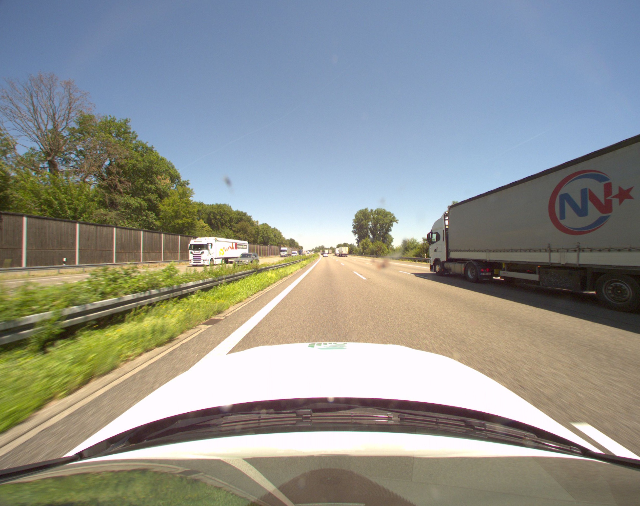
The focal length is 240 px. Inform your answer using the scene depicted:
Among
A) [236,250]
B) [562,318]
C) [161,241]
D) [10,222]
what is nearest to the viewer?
[562,318]

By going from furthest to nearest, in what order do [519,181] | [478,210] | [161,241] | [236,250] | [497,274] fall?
1. [236,250]
2. [161,241]
3. [478,210]
4. [497,274]
5. [519,181]

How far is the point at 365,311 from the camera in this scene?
20.3ft

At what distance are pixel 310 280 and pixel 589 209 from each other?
11.1 metres

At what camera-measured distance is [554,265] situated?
8002 millimetres

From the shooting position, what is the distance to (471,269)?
11932mm

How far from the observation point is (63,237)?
72.8 feet

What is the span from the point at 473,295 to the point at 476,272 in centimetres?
391

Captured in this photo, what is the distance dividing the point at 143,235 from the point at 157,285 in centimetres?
3281

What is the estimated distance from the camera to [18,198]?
61.6 ft

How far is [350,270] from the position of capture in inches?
828

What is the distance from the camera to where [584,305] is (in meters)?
6.48

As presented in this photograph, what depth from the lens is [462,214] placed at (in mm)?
12545

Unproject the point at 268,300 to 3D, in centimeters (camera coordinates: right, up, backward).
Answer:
(-187, -163, -807)

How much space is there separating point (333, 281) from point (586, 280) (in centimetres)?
939

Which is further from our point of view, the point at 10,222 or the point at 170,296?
the point at 10,222

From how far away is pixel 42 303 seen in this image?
12.0 ft

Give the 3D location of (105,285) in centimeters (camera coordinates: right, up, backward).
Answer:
(-440, -67, -480)

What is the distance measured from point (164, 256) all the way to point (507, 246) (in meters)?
40.9

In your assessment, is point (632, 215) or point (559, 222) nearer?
point (632, 215)

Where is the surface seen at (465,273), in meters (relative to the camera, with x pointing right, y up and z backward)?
(7.34, -1.11, -12.44)

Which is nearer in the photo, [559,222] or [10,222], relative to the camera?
[559,222]

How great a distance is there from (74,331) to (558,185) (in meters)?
12.3
